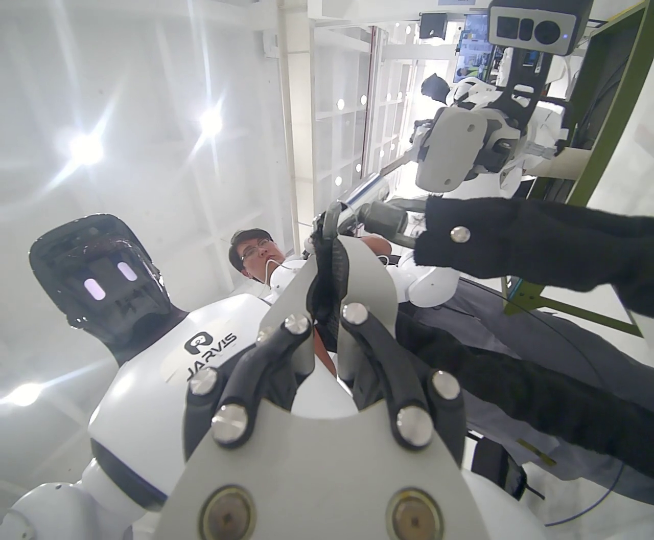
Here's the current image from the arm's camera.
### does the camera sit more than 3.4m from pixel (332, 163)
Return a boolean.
true

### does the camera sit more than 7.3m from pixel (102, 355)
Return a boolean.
false

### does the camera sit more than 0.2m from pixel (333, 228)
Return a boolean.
false

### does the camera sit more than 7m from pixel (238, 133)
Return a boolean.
false

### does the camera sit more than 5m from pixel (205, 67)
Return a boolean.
false

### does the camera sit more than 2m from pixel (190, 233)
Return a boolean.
true

